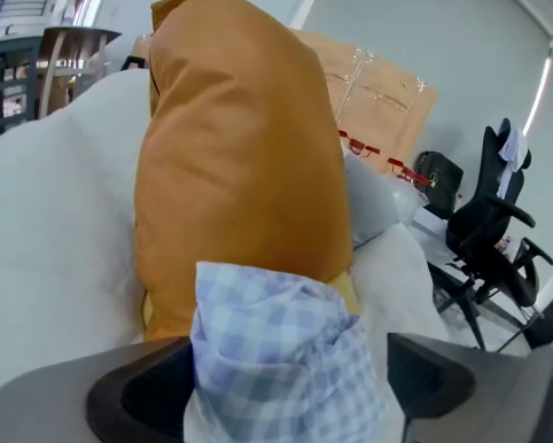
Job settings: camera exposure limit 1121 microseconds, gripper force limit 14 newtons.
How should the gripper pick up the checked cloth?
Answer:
Pinch a fold of it gently and lift slowly so it doesn't snag or drag other things along.
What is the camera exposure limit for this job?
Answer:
1121 microseconds
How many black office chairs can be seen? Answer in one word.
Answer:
One
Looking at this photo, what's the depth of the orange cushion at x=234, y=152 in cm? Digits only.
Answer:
14.8
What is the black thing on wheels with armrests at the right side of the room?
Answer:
An office chair
